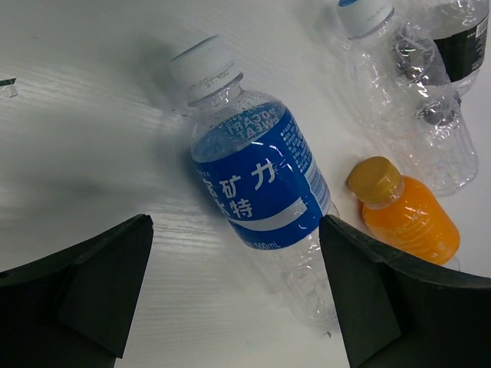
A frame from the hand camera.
Suppose the blue-labelled bottle located at (256,166) slid a tiny bit left within the picture. Would its on-screen distance from the orange bottle located at (403,214) grow?
Answer: yes
Relative to the blue-labelled bottle located at (256,166), does the orange bottle located at (403,214) belong to the foreground or the background of the shot?
Answer: the background
If I poke the orange bottle located at (403,214) on its right side, will it slide toward the centre of the photo?
Answer: yes
Suppose the image is rotated 180 degrees. Which of the orange bottle located at (403,214) or the white cap located at (205,68) would end up nearer the bottom edge?
Answer: the white cap
